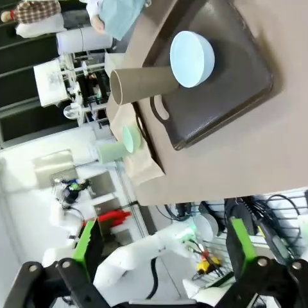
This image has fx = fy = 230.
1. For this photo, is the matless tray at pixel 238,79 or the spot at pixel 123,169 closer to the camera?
the matless tray at pixel 238,79
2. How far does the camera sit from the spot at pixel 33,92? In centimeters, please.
about 424.4 cm
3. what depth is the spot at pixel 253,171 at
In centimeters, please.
about 43.7 cm
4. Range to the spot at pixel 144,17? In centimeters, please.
about 62.3 cm
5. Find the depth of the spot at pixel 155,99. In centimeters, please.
about 72.6 cm
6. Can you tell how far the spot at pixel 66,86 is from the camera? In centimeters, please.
about 341.2 cm
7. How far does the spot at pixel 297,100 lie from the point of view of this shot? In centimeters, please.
about 30.5 cm
